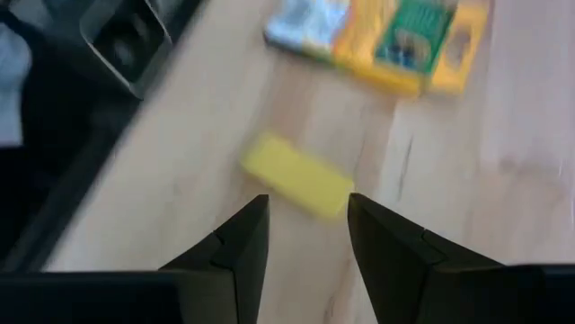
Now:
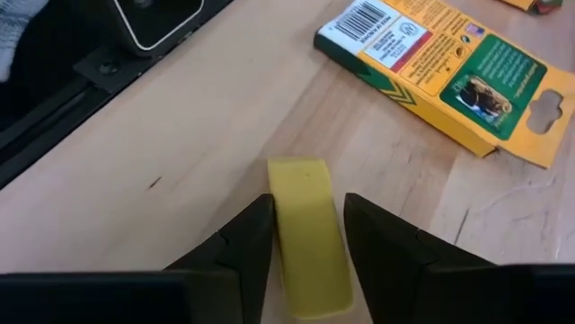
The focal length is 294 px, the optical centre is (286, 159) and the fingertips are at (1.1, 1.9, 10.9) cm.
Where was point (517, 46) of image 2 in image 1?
out of view
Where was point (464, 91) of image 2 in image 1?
[391, 47]
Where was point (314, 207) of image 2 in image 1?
[294, 178]
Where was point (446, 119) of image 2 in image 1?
[382, 74]
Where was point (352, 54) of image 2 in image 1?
[296, 43]
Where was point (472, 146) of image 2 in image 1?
[406, 91]
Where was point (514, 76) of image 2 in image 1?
[430, 25]
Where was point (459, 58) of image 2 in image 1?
[383, 20]
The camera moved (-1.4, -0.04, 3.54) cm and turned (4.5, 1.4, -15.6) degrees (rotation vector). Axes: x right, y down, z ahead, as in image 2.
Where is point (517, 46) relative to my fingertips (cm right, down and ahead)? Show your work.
Match in image 1: out of view, so can't triangulate
Estimated depth: about 15.1 cm
Right of the camera: about 12.1 cm
Down from the camera: about -5.9 cm
Offset = (right, down, depth) - fingertips = (12.1, -5.9, 15.1) - (1.1, 1.9, 10.9) = (11.0, -7.8, 4.2) cm
Is that point where the fingertips would close? no
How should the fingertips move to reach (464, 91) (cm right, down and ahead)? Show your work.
Match in image 1: (391, 47)
Lens distortion: small
Without the rotation = (391, 47) rotated by (-4.5, -1.4, 15.6) degrees = (403, 103)
Shift in x = 403 - 464 = -61 px
Pixels from centre = 403 - 286 = 117 px
Depth = (focal length * move right - pixels from centre * move ahead) / shift = (294 * (-1.4) - 117 * 3.54) / (-61) = (-411.6 - 414.18) / (-61) = -825.78 / (-61) = 13.5 cm
Right of the camera = (x - centre x) * depth / focal length = (464 - 286) * 13.5 / 294 = 8.2 cm
Down from the camera = (y - centre y) * depth / focal length = (91 - 159) * 13.5 / 294 = -3.1 cm
Offset = (right, down, depth) - fingertips = (8.2, -3.1, 13.5) - (1.1, 1.9, 10.9) = (7.1, -5.0, 2.6) cm
Is that point where the fingertips would close? no
